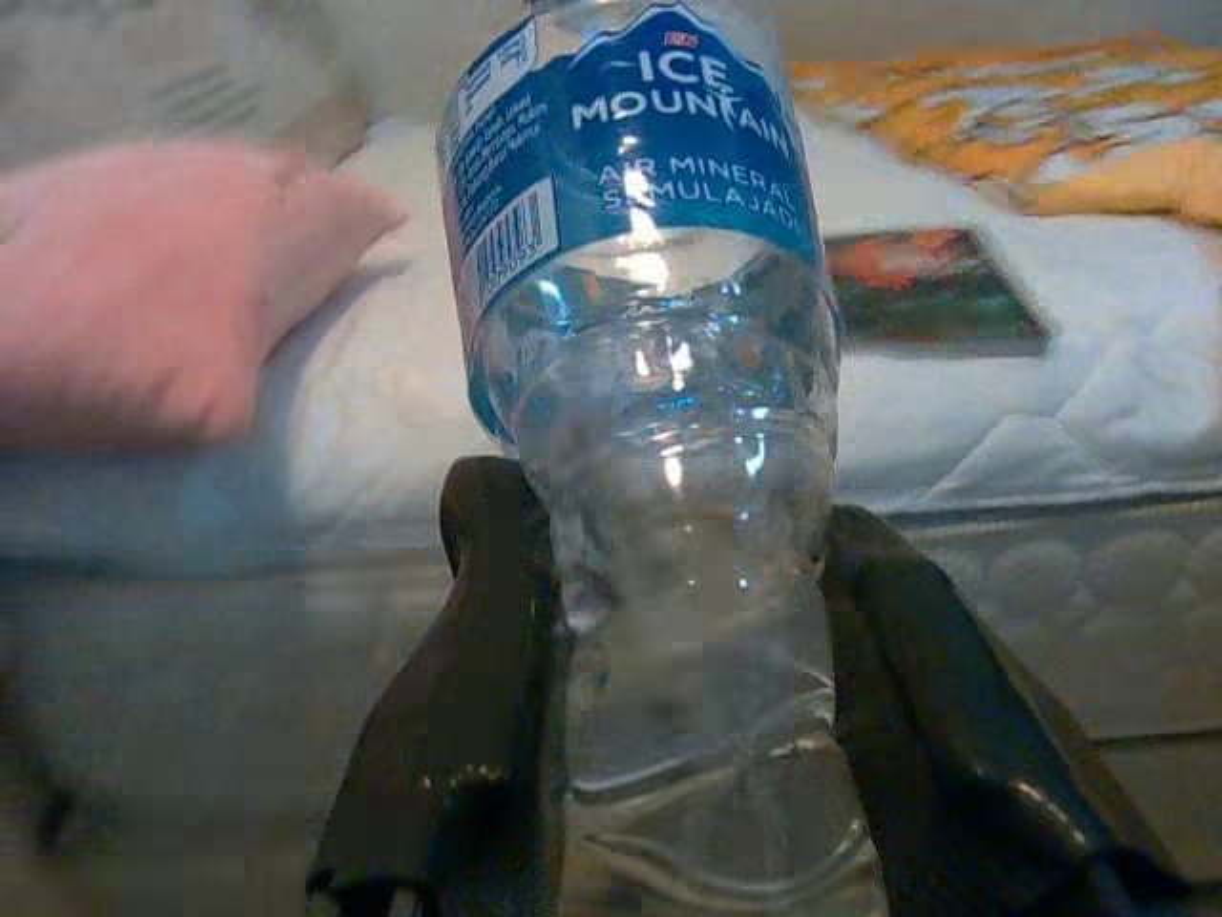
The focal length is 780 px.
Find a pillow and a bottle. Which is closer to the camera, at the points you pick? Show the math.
Pillow: at (159, 262), depth ≈ 46.9 cm
Bottle: at (646, 310), depth ≈ 9.0 cm
Comparison: 9.0 < 46.9
Closer to the camera: bottle
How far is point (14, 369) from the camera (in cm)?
42.2
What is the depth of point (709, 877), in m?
0.076
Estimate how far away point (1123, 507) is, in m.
0.483
